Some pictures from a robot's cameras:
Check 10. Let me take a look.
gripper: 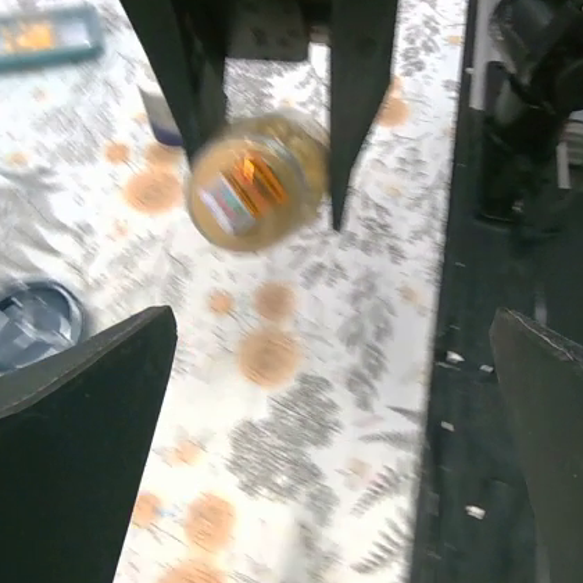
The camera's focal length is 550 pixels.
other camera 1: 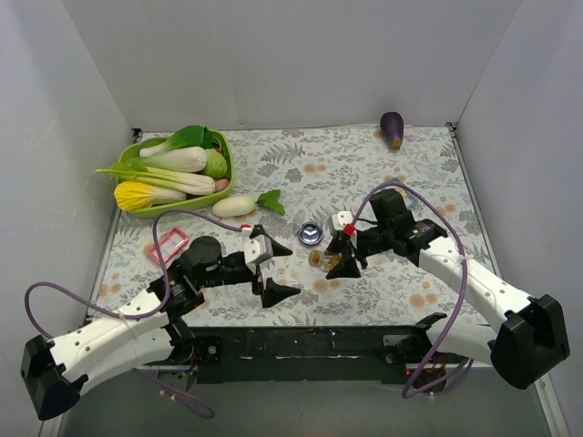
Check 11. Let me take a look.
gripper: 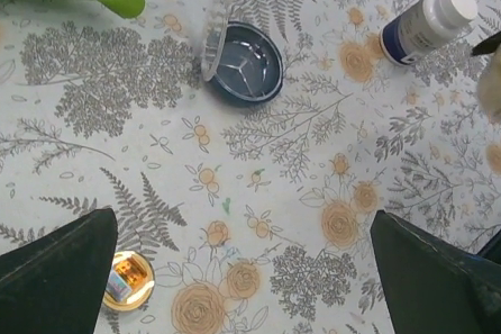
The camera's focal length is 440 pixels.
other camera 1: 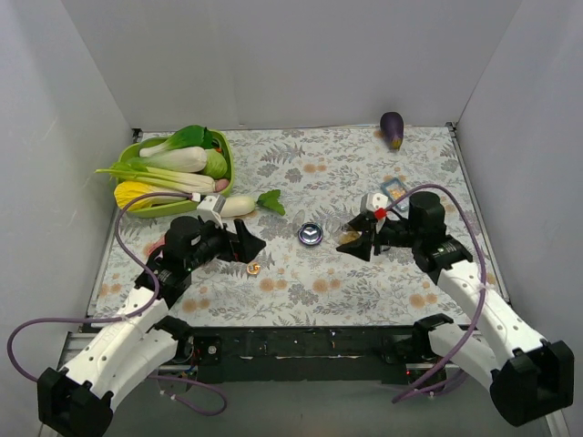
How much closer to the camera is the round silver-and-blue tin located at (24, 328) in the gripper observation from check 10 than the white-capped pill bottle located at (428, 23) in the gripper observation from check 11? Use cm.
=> 6.1
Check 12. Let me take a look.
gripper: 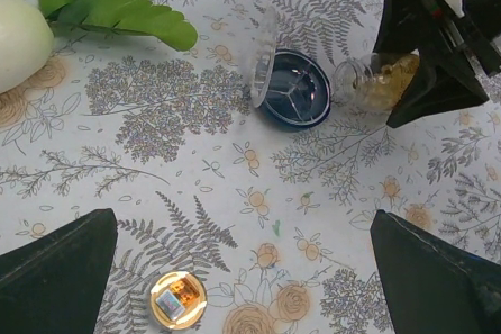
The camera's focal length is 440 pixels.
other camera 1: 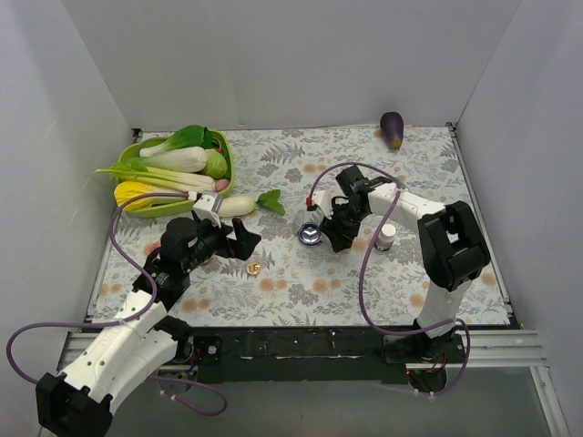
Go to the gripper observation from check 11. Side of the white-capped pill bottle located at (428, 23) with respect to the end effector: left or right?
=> right
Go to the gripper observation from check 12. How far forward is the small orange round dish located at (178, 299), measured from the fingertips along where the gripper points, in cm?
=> 3.6
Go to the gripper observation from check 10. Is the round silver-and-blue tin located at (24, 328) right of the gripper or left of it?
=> left
